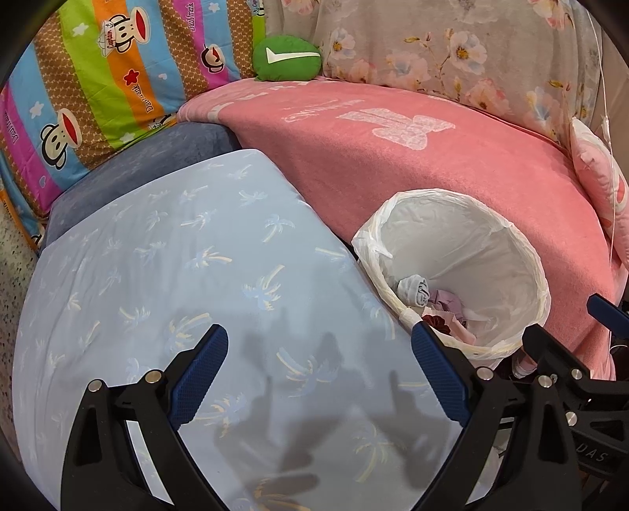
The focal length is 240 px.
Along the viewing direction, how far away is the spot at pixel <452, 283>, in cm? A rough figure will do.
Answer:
40 cm.
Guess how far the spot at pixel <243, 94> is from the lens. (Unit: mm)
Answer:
731 mm.
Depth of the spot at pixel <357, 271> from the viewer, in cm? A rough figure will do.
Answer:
25 cm.
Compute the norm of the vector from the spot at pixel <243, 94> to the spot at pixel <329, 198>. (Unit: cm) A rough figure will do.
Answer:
61 cm.
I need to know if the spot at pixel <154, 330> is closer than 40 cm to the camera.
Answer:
Yes.
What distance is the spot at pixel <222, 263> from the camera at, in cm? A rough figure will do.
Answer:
26 cm.
